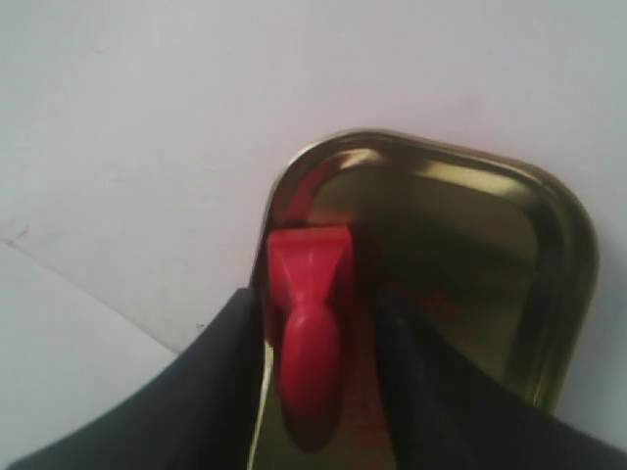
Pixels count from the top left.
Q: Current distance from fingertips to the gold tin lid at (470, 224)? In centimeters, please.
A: 5.1
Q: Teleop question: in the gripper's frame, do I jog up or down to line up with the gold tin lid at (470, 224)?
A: up
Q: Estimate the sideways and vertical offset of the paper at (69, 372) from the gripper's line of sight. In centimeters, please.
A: 7.6 left and 2.5 down
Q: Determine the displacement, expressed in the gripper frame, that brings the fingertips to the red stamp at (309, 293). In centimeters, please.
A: 0.2 left, 2.2 up and 1.2 back
